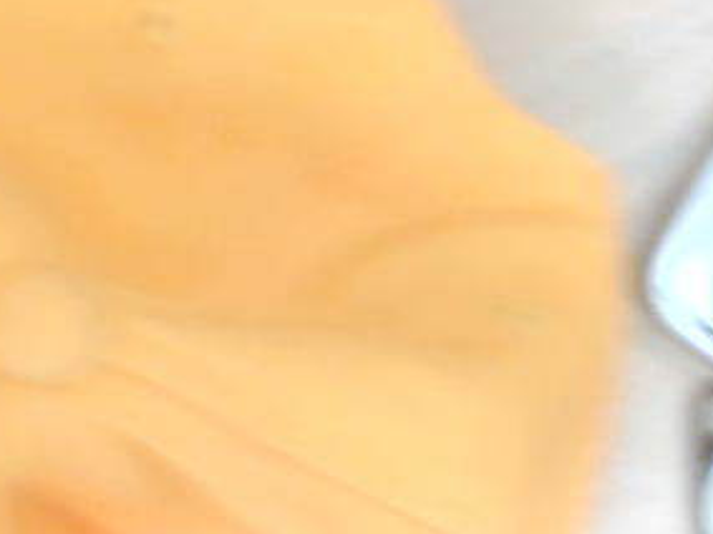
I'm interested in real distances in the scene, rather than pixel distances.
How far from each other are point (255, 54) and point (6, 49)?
42 millimetres

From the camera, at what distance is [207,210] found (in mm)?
261

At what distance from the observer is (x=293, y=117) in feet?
0.868

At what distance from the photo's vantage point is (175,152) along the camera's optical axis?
0.263 m

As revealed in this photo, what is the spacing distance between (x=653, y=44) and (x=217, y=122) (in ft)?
0.327

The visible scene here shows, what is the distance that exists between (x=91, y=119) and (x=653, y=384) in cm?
12.6

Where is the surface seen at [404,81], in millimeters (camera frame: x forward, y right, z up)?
(265, 8, 32)

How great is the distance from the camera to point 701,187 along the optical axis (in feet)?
1.004

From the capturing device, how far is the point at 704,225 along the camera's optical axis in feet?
0.998

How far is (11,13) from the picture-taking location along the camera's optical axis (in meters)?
0.261

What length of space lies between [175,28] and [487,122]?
0.183 ft

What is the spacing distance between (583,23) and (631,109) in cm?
2.0

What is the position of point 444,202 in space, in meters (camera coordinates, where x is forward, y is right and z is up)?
(0.261, 0.015, 0.011)

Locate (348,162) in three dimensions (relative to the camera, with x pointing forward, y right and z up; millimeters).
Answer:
(263, -1, 18)

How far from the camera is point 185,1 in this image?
0.264 m

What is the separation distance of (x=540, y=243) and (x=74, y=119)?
82 millimetres

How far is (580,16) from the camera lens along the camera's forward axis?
0.312 m

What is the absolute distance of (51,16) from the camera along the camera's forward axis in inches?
10.33
